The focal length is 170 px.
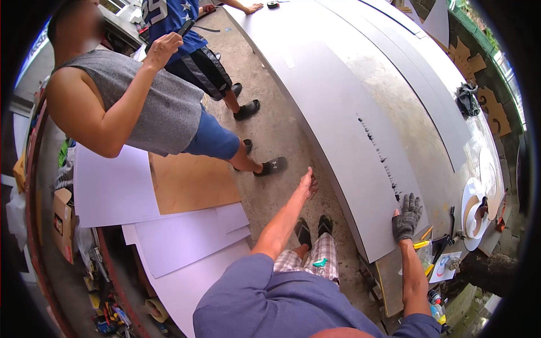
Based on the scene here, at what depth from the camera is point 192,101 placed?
572 mm

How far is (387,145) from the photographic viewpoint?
53.3 cm

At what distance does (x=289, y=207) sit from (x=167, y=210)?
0.696 meters

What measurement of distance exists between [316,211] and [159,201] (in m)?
1.091

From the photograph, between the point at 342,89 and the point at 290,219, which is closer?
the point at 290,219

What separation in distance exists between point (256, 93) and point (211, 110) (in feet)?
1.630

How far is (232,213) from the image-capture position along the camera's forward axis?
4.285 ft

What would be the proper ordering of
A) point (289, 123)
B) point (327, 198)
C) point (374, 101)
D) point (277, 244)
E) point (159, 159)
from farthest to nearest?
point (289, 123)
point (327, 198)
point (159, 159)
point (374, 101)
point (277, 244)

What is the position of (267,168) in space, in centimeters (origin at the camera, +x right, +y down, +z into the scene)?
(0.7, -4.4, 134.1)

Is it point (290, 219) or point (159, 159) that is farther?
point (159, 159)

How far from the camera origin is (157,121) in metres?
0.464

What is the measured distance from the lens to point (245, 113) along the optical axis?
147.9 cm

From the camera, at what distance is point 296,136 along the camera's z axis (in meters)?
1.374

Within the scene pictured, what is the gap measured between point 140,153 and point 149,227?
0.424 m

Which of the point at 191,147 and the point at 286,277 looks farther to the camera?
the point at 191,147

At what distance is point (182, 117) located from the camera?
0.535 meters

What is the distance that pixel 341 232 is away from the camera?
1217 mm

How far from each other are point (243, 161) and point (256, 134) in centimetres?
59.0

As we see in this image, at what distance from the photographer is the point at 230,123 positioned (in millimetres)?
1550

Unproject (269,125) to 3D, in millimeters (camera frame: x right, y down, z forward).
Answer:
(31, -431, 1477)

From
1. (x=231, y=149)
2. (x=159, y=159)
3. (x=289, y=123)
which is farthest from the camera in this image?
(x=289, y=123)

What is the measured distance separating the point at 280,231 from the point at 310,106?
0.470m

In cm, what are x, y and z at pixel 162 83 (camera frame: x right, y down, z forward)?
(-34.2, -30.1, 43.6)
